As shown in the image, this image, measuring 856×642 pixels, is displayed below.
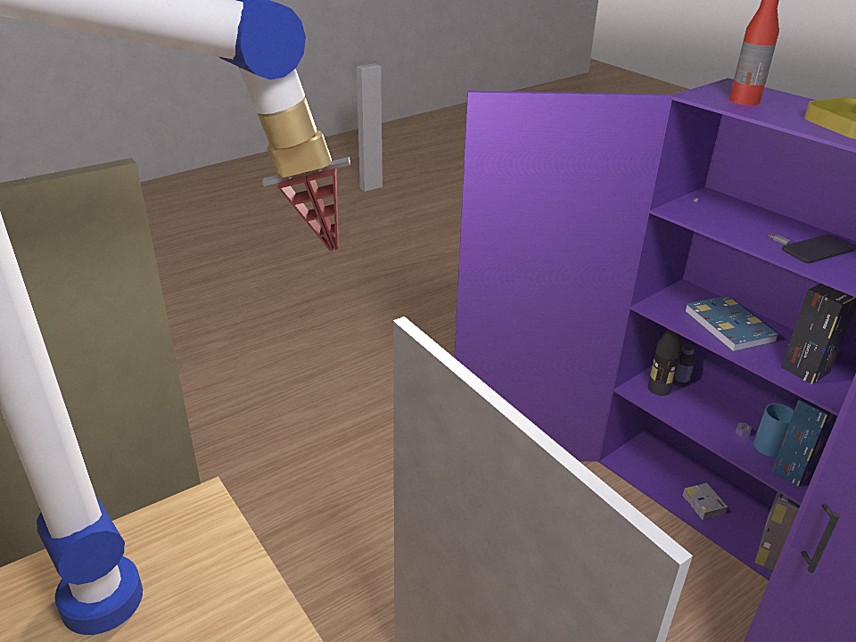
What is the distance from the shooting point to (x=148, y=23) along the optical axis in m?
0.629

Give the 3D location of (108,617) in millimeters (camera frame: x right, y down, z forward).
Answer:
(-358, 332, 843)

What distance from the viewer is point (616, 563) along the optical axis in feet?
2.816

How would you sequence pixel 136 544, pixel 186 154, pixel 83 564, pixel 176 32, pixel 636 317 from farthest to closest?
pixel 186 154, pixel 636 317, pixel 136 544, pixel 83 564, pixel 176 32

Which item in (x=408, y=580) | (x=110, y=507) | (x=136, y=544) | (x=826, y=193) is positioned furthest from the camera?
(x=826, y=193)

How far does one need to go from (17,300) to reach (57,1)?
248 mm

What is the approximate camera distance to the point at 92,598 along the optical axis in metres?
0.845

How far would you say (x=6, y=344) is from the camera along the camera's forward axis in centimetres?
65.4

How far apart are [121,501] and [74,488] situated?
1.468 feet

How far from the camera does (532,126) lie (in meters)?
1.573

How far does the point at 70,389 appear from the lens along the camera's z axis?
1.040 metres

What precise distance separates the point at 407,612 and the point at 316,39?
3.262m

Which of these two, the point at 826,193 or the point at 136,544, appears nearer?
the point at 136,544

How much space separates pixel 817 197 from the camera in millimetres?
1604

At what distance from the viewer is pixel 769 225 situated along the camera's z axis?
5.346 feet

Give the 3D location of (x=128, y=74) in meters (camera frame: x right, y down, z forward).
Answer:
(-1.353, -1.115, 3.404)

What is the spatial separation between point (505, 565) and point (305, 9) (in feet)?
11.295

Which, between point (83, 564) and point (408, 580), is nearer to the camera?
point (83, 564)

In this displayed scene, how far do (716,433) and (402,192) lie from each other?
217.6 centimetres

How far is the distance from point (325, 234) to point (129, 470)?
0.564 meters

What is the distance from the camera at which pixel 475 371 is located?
1923 millimetres

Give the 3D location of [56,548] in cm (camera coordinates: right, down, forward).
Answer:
(-38.8, 23.8, 78.6)

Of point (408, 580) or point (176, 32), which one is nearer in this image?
point (176, 32)
